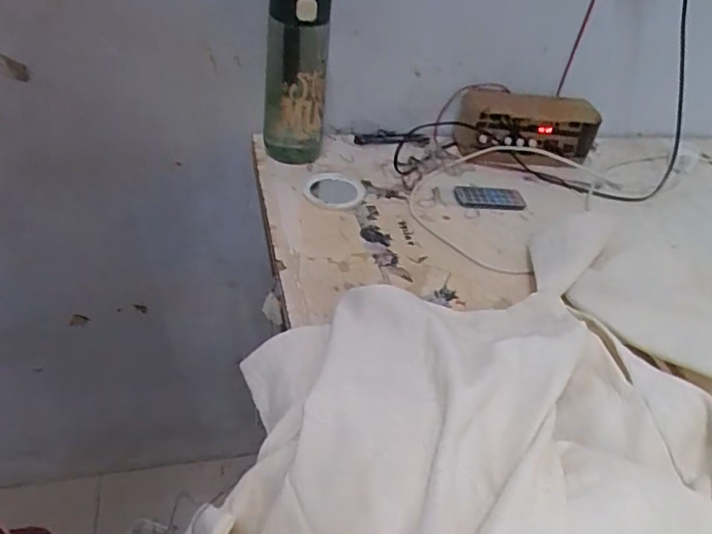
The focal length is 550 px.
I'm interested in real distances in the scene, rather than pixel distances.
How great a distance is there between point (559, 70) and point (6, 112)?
30.12 inches

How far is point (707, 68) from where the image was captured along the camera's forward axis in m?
0.914

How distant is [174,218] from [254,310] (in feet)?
0.648

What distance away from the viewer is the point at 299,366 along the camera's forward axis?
438mm

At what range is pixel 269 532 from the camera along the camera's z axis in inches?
13.18

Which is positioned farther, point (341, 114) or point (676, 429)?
point (341, 114)

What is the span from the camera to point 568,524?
1.067ft

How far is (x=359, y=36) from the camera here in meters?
0.737

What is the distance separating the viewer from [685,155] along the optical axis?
81.2cm

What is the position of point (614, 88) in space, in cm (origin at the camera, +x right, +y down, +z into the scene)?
(40.6, -28.0, 86.6)

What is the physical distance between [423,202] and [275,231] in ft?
0.625

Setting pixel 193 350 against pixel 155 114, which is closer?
pixel 155 114

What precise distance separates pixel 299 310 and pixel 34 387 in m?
0.706

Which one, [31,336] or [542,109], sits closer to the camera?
[542,109]

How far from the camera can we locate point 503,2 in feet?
2.024

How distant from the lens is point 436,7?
587 mm

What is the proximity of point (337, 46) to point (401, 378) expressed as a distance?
57.6cm

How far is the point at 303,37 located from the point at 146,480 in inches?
37.63

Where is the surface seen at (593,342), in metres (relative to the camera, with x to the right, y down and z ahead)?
(0.194, 0.062, 0.449)

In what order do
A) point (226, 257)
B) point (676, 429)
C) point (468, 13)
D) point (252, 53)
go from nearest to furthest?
point (676, 429), point (468, 13), point (252, 53), point (226, 257)

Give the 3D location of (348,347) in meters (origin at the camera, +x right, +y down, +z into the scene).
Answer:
(-0.006, 0.059, 0.401)

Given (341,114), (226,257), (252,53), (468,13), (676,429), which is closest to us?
(676,429)

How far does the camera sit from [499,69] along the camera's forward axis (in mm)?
796
